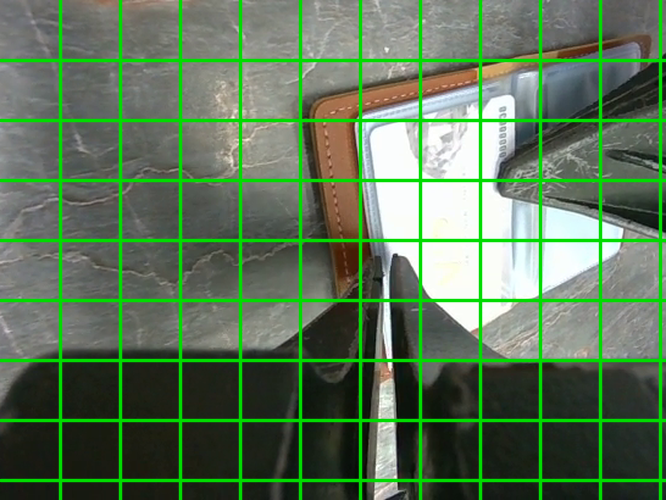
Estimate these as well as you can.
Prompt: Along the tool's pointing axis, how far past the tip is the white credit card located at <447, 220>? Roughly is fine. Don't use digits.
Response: two centimetres

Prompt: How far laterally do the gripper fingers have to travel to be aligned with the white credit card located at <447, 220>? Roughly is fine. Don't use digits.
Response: two centimetres to the right

